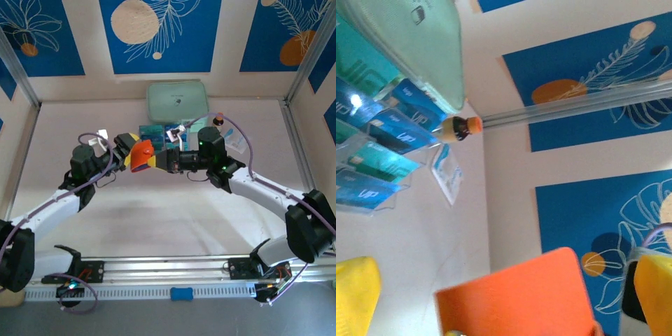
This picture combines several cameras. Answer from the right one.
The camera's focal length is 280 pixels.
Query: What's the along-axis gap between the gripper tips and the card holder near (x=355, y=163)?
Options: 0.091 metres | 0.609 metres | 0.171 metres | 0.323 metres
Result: 0.171 metres
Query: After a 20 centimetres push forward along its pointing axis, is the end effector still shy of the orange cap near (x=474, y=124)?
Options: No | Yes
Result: Yes
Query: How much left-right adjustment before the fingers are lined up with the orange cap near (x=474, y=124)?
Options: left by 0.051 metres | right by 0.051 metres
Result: left by 0.051 metres
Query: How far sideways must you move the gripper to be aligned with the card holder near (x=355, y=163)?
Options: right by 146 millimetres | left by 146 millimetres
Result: left by 146 millimetres
